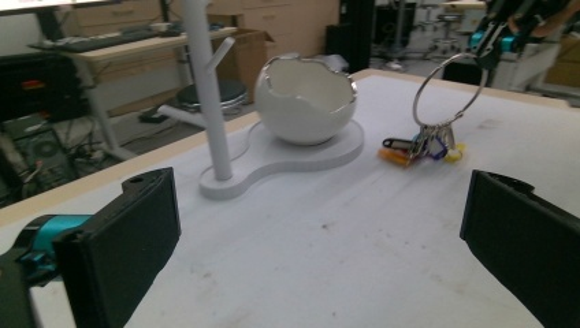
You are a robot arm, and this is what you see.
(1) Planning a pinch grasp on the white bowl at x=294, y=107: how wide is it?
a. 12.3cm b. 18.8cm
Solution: a
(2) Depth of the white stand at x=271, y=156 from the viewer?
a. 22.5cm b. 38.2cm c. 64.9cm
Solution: b
